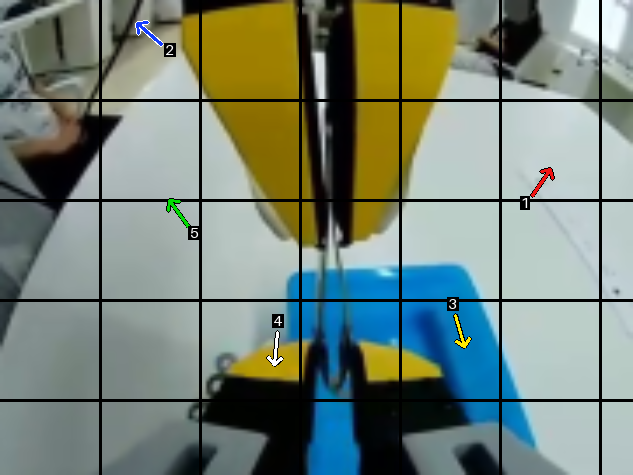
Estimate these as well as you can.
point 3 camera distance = 20.0 centimetres
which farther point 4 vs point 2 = point 2
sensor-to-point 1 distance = 43.9 centimetres
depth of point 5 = 31.7 centimetres
